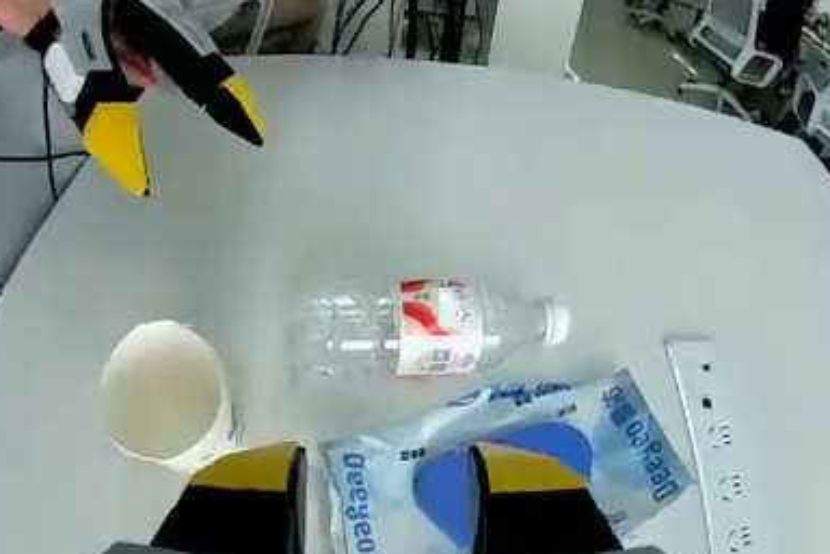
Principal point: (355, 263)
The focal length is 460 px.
how far is the paper cup from the camera along each axis (x right, y down, z forward)? give three numbers in m.
Answer: (-0.105, 0.083, 0.199)
Tell me the x, y and z of the bottle as seen from the camera, in m, with x right, y down, z forward.
Answer: (0.022, 0.049, 0.255)
Using the camera axes x right, y down, z forward, what are the x, y, z coordinates of the white power strip in m?
Answer: (0.254, 0.176, 0.221)
